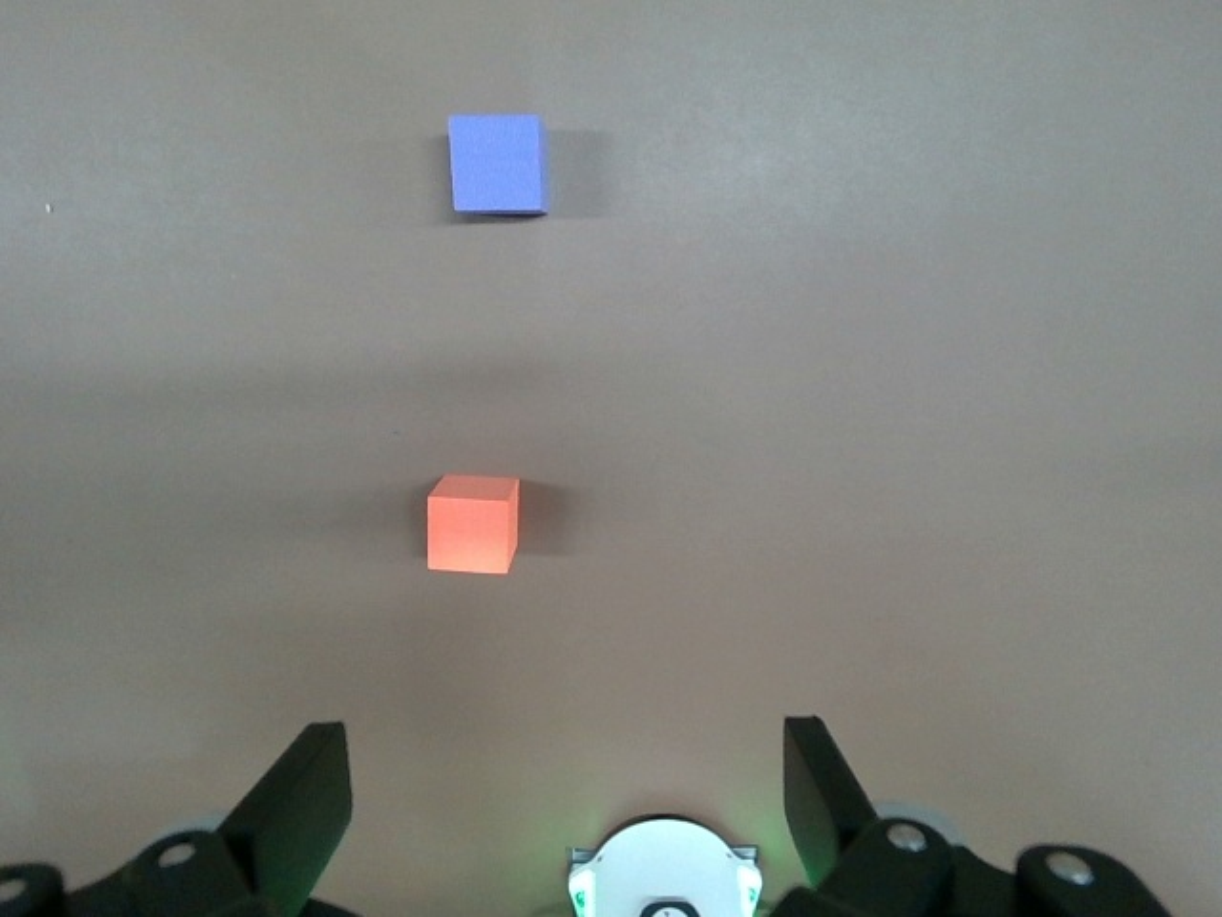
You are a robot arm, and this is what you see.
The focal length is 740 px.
How wide does the hand have to open to take the blue block near column 499, row 151? Answer: 6.3 cm
Quick one: the blue block near column 499, row 151 or the orange block near column 472, row 511, which is farther out from the camera? Answer: The orange block, I'd say.
Is the orange block near column 472, row 511's width under 3.6 cm? (yes/no) Answer: no
need distance the blue block near column 499, row 151 to the orange block near column 472, row 511 Answer: Somewhere around 25.5 cm.
